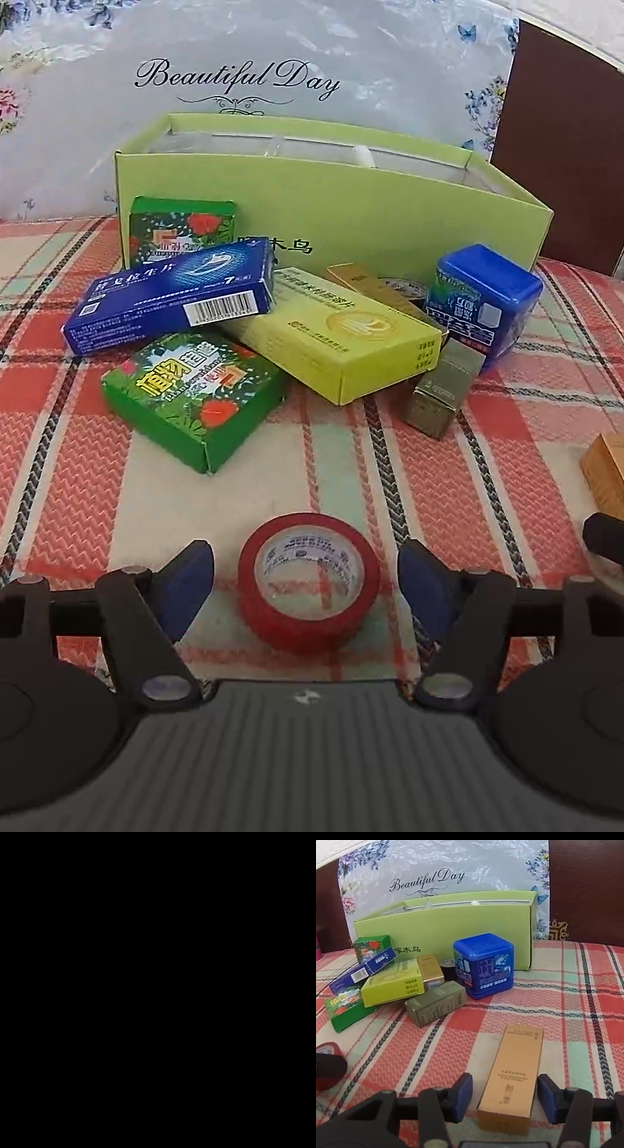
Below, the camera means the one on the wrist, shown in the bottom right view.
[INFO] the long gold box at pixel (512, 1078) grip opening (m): 0.027
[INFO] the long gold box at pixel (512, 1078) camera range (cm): 13.0
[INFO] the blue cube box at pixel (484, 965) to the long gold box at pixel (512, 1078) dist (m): 0.142
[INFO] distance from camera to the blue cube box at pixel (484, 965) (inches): 9.3
